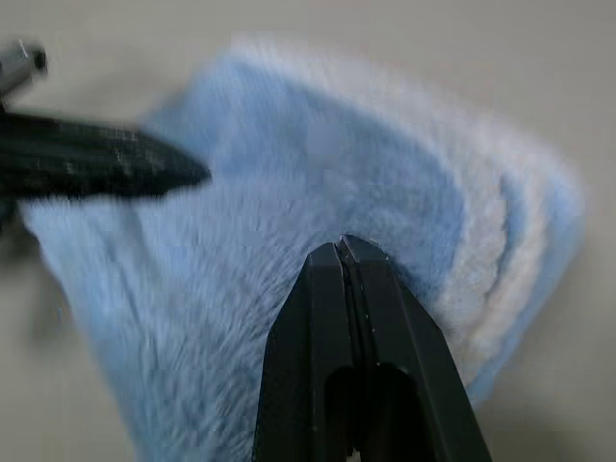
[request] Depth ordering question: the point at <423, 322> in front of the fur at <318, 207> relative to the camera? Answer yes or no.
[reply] Yes.
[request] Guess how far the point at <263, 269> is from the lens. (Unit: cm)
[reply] 9.3 cm.
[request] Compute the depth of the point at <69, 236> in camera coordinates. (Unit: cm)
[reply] 11.6 cm.
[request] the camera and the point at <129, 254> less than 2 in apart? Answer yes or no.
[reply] No.
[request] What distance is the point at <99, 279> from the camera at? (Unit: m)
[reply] 0.103 m.
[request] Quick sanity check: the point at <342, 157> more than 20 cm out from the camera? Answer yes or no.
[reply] No.
